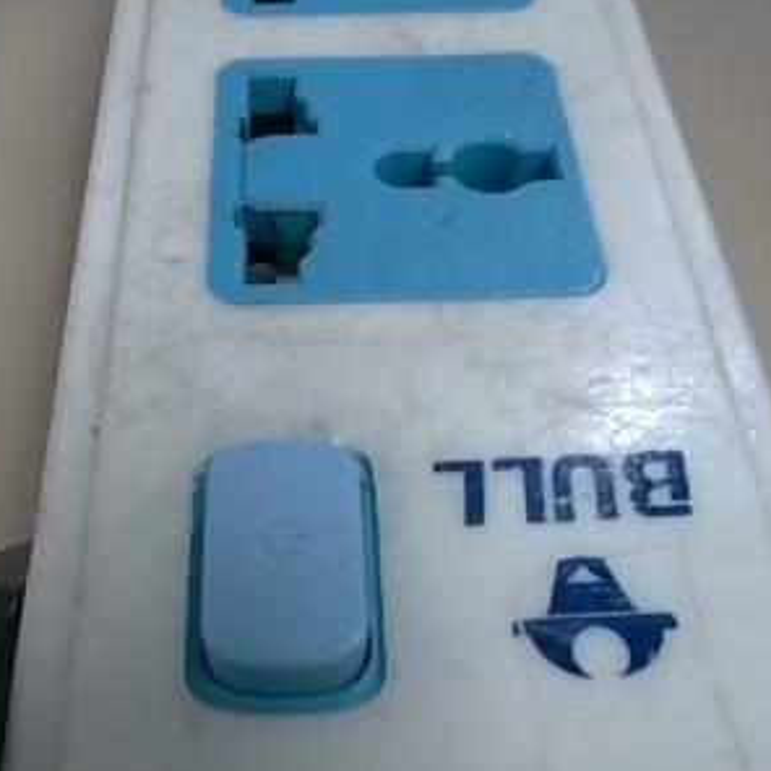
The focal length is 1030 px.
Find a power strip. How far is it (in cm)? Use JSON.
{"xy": [438, 629], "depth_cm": 7.0}
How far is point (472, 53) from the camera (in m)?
0.108
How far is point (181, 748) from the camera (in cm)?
6.5
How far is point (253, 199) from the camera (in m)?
0.093
